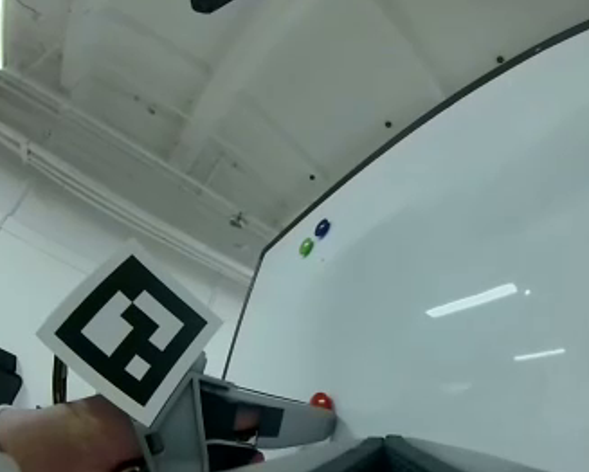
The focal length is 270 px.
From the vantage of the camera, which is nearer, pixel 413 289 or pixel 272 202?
pixel 413 289

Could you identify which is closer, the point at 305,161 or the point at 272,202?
the point at 305,161

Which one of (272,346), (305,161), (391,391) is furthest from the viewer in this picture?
(305,161)

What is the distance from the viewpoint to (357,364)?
195mm

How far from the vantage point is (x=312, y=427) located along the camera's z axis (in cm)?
16.6

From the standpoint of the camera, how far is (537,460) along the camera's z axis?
57 millimetres

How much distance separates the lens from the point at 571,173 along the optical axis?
11.2 centimetres

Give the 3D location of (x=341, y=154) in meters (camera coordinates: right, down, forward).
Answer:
(0.439, -0.832, 2.756)

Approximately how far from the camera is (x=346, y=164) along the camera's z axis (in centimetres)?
281.4

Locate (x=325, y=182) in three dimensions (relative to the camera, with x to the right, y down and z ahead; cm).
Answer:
(32.1, -59.0, 306.8)

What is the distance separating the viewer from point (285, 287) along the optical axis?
1.403 ft

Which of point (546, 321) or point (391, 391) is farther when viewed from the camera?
point (391, 391)

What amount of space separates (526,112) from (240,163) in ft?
10.488

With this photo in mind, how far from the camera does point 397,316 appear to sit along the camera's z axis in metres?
0.185

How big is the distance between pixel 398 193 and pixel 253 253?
127.78 inches

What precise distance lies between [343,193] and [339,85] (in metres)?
2.239

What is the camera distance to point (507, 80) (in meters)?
0.218

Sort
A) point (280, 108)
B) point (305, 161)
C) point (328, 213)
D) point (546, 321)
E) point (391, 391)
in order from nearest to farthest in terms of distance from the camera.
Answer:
point (546, 321) < point (391, 391) < point (328, 213) < point (280, 108) < point (305, 161)

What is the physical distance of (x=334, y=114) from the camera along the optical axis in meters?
2.482

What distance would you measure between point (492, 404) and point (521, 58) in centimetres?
34.9

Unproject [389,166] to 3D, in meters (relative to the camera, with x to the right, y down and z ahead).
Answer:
(0.115, -0.091, 0.331)

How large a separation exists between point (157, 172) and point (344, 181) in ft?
9.981

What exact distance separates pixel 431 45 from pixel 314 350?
7.847 ft
